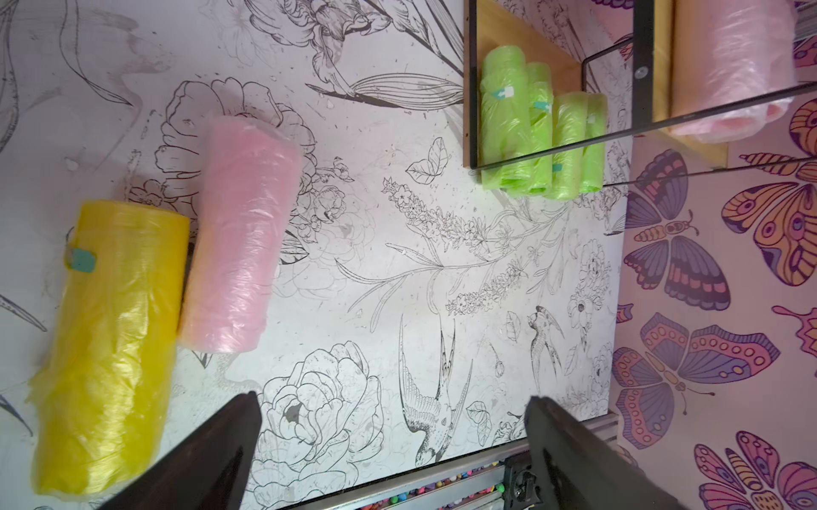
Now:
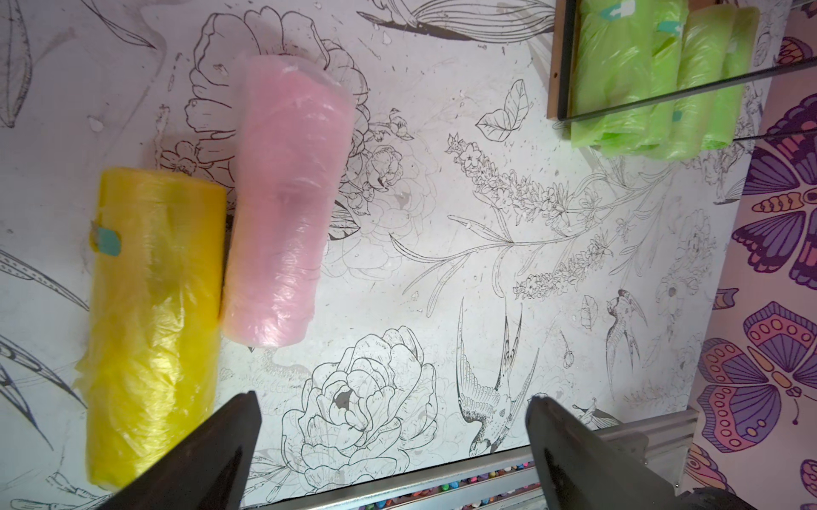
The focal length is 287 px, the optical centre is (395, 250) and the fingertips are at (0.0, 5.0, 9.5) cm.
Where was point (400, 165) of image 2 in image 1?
[343, 201]
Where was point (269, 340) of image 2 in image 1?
[224, 346]
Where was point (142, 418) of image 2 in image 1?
[100, 420]
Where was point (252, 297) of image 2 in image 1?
[210, 309]
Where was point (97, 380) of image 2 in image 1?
[57, 387]
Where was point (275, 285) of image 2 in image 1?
[231, 298]
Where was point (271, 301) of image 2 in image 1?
[227, 312]
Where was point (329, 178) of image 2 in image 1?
[281, 210]
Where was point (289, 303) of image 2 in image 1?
[243, 313]
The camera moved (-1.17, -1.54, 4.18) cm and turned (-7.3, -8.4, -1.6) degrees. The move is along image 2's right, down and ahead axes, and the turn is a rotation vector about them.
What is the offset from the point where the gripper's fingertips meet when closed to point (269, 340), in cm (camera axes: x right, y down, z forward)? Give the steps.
Same point in image 1: (224, 346)
Lens distortion: small
Corrected for the turn = (224, 346) rotated by (7.3, 8.4, 1.6) degrees = (279, 298)
Parallax in y = 298 - 340 = -42 px
Pixels from centre = 298 - 250 = 48 px
Depth = (focal length * move down - pixels from centre * move ahead) / parallax = (287 * (-1.54) - 48 * 4.18) / (-42) = (-441.98 - 200.64) / (-42) = -642.62 / (-42) = 15.3 cm
Right of the camera ~ -6.7 cm
Down from the camera ~ 4.5 cm
Offset = (right, down, depth) - fingertips = (-6.7, 4.5, 15.3) - (0.0, 5.0, 9.5) = (-6.7, -0.5, 5.8) cm
Between the fingers? no
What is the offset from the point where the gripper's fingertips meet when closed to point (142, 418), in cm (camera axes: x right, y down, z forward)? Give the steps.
Same point in image 1: (100, 420)
Lens distortion: small
Corrected for the turn = (100, 420) rotated by (7.3, 8.4, 1.6) degrees = (185, 351)
Parallax in y = 351 - 418 = -67 px
Pixels from centre = 351 - 250 = 101 px
Depth = (focal length * move down - pixels from centre * move ahead) / parallax = (287 * (-1.54) - 101 * 4.18) / (-67) = (-441.98 - 422.18) / (-67) = -864.16 / (-67) = 12.9 cm
Right of the camera ~ -11.4 cm
Down from the camera ~ 7.1 cm
Offset = (right, down, depth) - fingertips = (-11.4, 7.1, 12.9) - (0.0, 5.0, 9.5) = (-11.4, 2.1, 3.4) cm
Between the fingers? no
